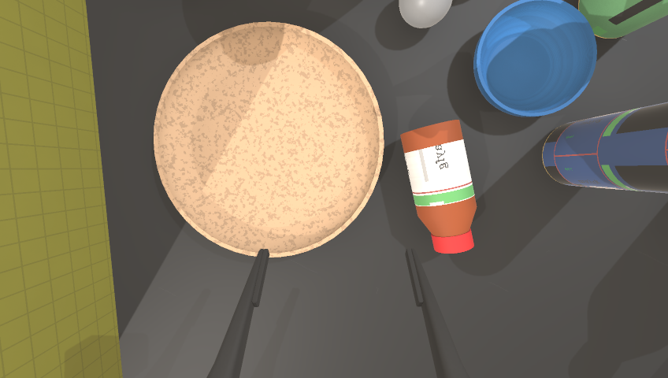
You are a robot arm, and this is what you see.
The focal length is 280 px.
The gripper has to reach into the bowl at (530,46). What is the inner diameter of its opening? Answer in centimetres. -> 8cm
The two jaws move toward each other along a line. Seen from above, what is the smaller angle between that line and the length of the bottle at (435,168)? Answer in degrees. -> 77 deg
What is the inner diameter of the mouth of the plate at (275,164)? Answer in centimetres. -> 18cm
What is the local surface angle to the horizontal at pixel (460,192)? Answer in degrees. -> 16 deg
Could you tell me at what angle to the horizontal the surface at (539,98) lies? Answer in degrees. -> 32 deg
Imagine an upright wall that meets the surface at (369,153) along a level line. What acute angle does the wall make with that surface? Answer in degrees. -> 50 deg
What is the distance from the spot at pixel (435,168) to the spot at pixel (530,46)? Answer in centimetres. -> 14cm
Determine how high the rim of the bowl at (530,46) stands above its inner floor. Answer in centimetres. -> 2cm
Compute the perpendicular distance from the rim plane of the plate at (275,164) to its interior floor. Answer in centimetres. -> 2cm
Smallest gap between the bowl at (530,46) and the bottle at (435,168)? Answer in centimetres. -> 3cm
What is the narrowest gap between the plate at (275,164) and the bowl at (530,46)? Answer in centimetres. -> 8cm
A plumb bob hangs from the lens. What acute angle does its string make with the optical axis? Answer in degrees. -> 5 deg
